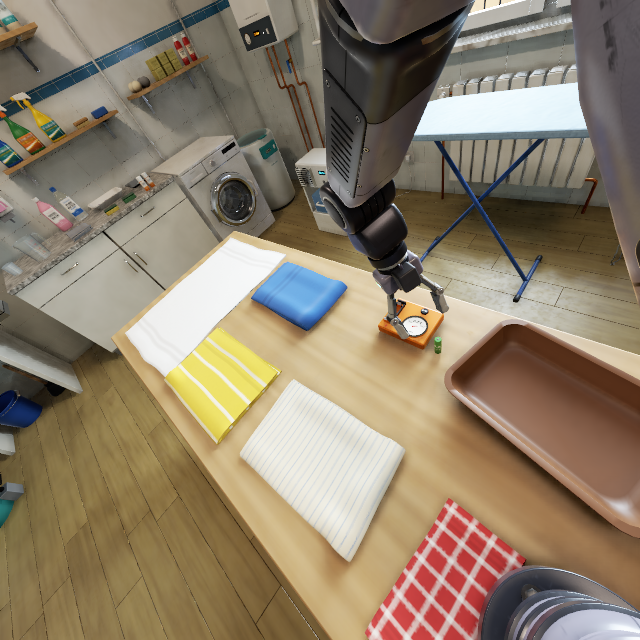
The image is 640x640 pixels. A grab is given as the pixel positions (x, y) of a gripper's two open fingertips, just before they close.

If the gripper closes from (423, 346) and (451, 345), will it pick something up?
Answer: Yes

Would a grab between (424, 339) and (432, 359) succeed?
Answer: No

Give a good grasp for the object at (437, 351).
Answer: [[434, 337], [441, 357]]

